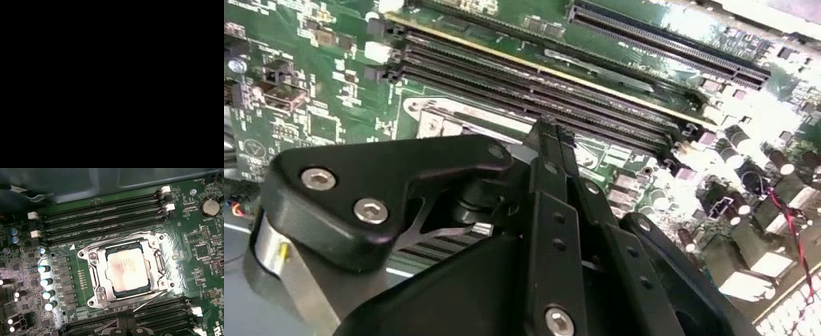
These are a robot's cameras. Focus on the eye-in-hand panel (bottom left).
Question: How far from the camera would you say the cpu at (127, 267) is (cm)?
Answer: Roughly 18.5 centimeters.

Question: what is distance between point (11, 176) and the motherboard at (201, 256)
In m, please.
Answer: 0.207 meters or so.

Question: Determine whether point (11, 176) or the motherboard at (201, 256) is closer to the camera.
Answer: Point (11, 176) is nearer.

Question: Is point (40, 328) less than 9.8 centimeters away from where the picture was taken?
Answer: No

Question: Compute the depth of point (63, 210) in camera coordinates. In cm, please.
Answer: That's 19.4 centimeters.

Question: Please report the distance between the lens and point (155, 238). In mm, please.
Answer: About 193 millimeters.

